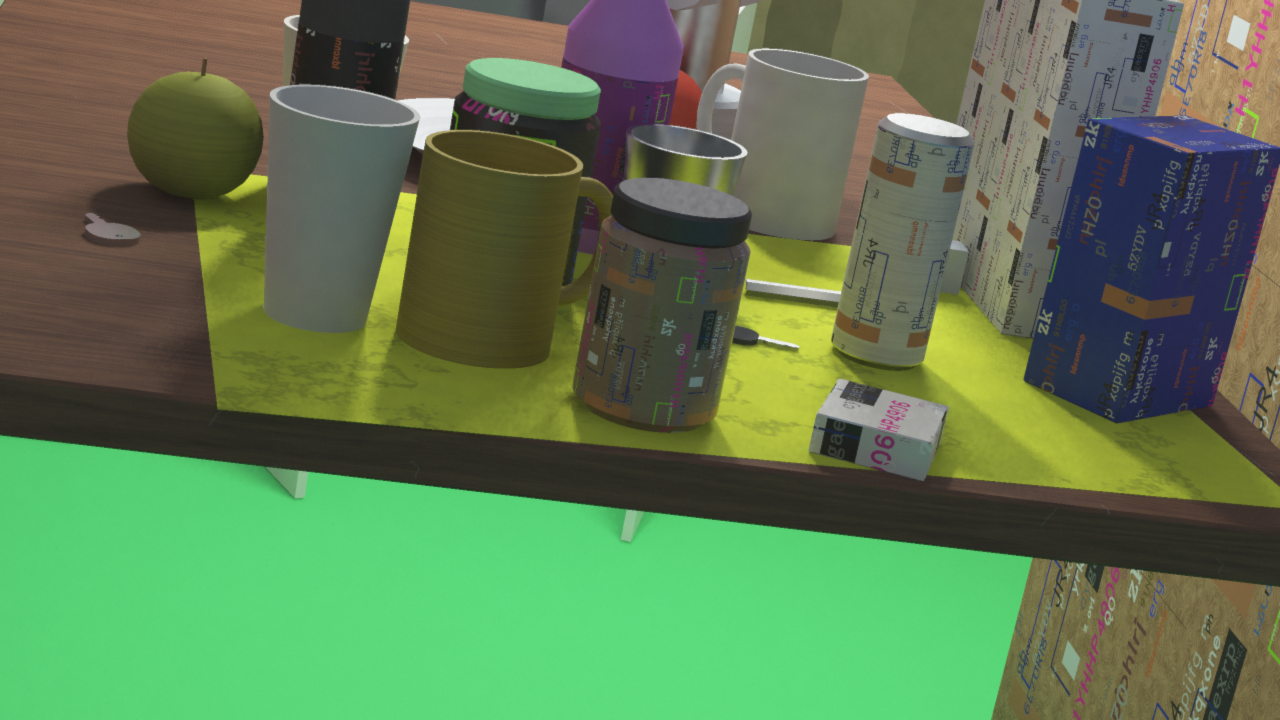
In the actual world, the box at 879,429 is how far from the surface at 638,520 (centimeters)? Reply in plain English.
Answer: My estimate is 206 centimeters.
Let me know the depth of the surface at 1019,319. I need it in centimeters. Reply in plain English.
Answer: Close to 138 centimeters.
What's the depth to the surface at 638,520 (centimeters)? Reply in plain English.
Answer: About 316 centimeters from the camera.
